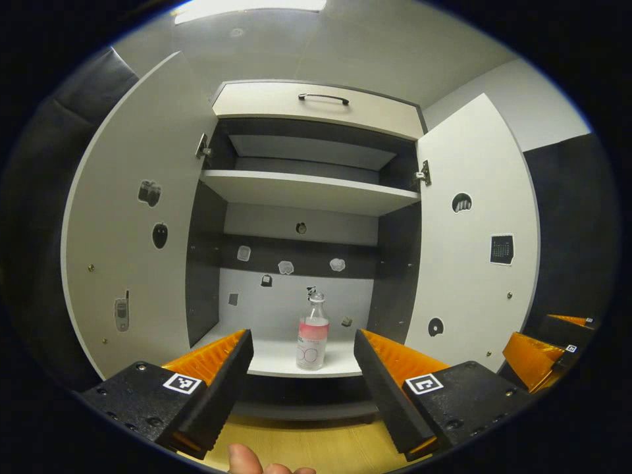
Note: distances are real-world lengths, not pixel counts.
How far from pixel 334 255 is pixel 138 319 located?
0.554 meters

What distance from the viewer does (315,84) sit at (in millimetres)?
391

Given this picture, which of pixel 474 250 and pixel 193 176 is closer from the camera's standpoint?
pixel 474 250

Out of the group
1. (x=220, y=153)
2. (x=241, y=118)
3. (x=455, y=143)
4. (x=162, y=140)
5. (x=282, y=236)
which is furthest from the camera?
(x=282, y=236)

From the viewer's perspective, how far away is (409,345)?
34.5cm

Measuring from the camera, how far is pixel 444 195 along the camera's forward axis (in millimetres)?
336

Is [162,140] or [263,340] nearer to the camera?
[162,140]

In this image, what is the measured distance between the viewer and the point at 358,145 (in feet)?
1.628

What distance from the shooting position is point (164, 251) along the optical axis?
0.865 feet

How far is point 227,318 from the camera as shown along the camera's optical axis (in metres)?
0.599

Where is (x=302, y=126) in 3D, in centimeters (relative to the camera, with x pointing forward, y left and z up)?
(42.5, 2.8, 28.9)

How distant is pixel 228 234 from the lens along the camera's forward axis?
0.626 m

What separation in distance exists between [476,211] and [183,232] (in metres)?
0.493

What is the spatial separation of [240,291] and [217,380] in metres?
0.588

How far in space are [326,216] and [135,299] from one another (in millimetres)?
566

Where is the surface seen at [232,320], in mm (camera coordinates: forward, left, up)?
(600, 270, -312)

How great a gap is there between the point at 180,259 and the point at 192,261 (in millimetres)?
65

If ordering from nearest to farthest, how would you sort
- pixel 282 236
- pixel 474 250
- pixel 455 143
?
pixel 474 250 < pixel 455 143 < pixel 282 236

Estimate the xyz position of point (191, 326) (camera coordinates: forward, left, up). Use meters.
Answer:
(0.363, 0.269, -0.221)

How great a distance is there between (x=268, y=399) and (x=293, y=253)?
1.639 feet

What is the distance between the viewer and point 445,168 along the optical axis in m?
0.330

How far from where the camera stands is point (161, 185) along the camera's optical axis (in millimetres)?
236
